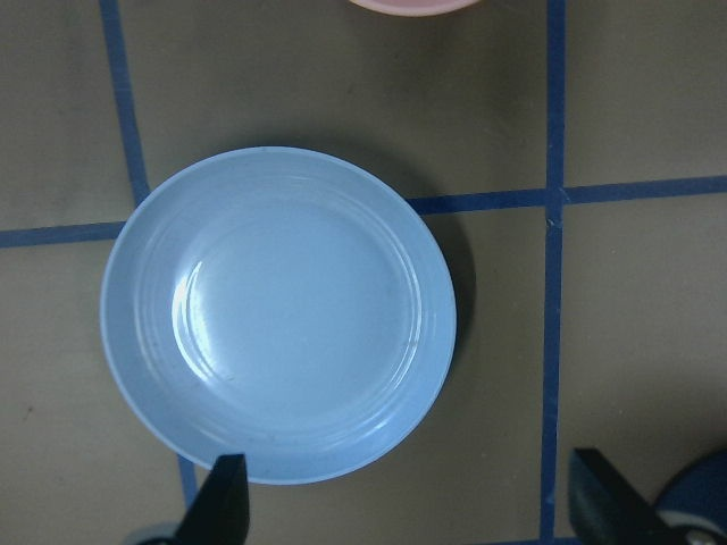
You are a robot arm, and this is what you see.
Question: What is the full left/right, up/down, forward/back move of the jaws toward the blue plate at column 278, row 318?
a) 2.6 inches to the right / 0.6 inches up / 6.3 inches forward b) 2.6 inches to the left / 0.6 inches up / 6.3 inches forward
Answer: b) 2.6 inches to the left / 0.6 inches up / 6.3 inches forward

